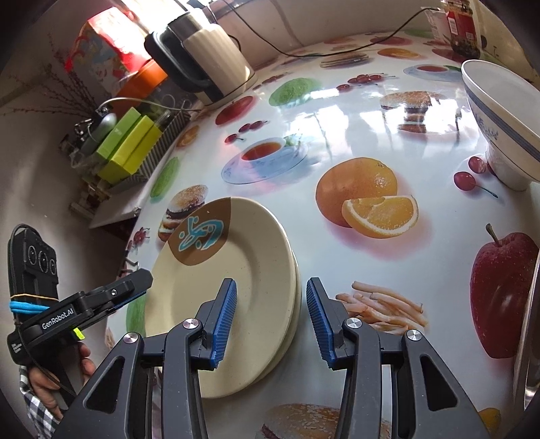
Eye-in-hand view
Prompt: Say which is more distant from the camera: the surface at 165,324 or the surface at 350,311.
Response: the surface at 165,324

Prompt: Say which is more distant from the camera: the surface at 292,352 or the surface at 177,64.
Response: the surface at 177,64

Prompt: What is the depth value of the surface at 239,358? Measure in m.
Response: 0.097 m

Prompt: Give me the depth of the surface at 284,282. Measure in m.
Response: 0.103 m

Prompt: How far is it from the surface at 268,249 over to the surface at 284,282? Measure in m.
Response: 0.024 m

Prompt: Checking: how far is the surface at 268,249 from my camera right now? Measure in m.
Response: 0.119 m

